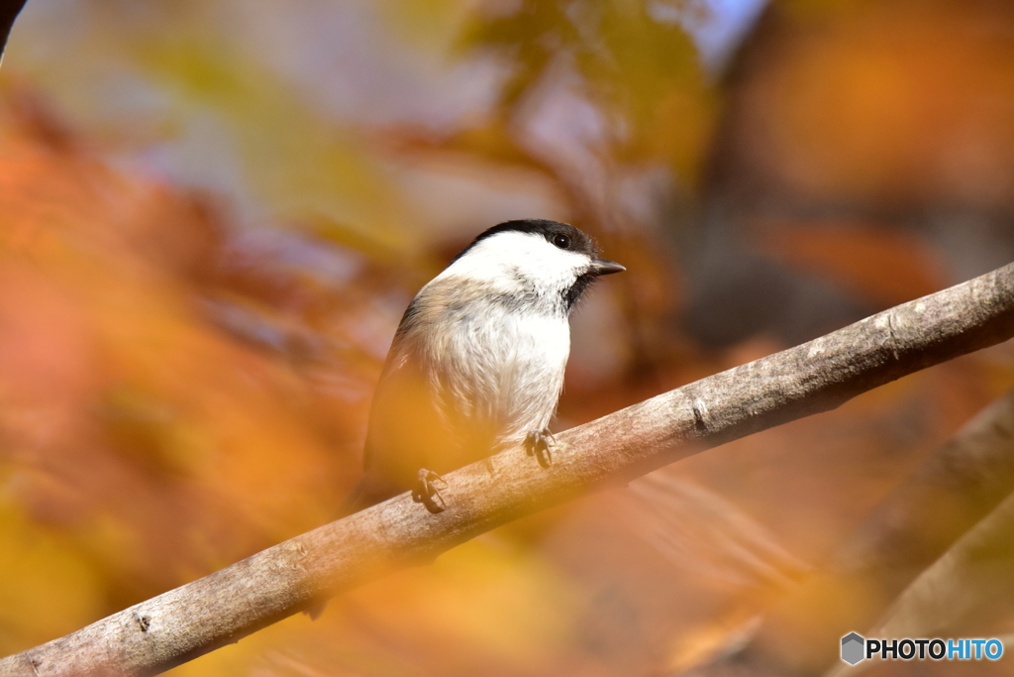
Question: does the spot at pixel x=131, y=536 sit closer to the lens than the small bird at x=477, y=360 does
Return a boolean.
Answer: True

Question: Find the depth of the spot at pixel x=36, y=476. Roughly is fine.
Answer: Estimated at 144 mm.

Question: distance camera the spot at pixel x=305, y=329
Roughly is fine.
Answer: Roughly 171 mm from the viewpoint.

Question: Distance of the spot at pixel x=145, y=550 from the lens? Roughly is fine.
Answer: Maybe 146 mm.

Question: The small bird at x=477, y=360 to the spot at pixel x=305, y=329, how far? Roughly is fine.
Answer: About 37 mm apart.

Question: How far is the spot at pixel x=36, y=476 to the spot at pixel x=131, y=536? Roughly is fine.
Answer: My estimate is 19 mm.

